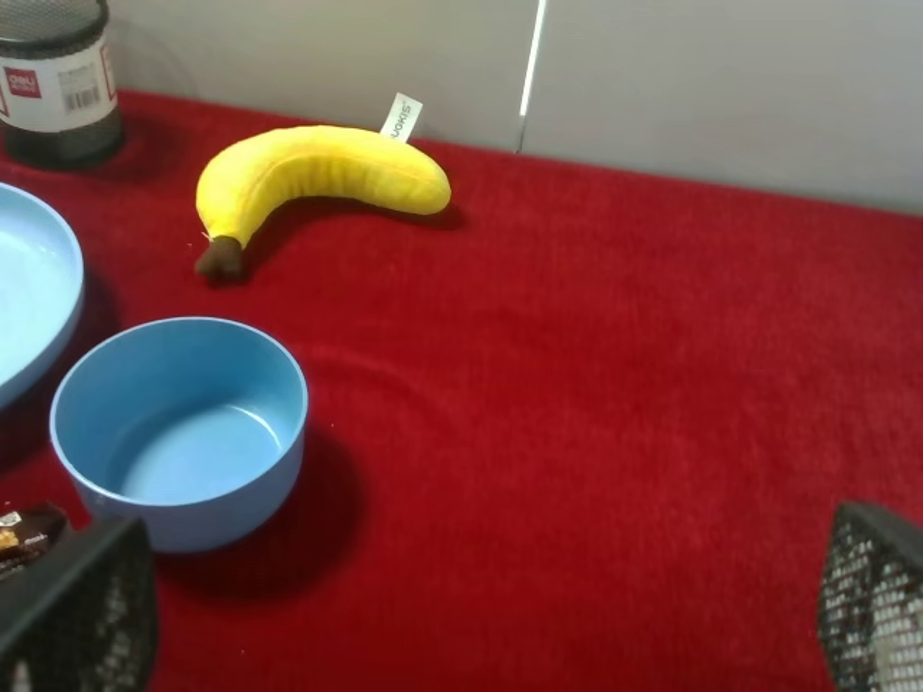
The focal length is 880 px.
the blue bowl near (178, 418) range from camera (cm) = 46.0
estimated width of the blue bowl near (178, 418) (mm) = 107
